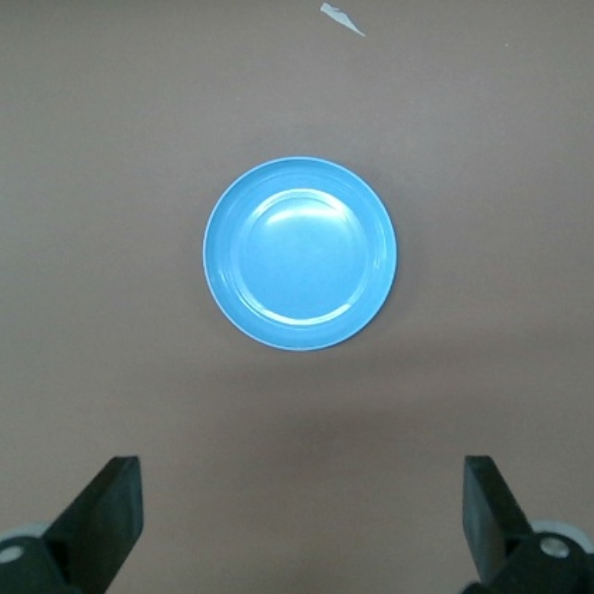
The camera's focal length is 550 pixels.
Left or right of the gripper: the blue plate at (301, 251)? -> Confirmed: left.
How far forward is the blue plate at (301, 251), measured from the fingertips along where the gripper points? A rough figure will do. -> Something like 42 centimetres.
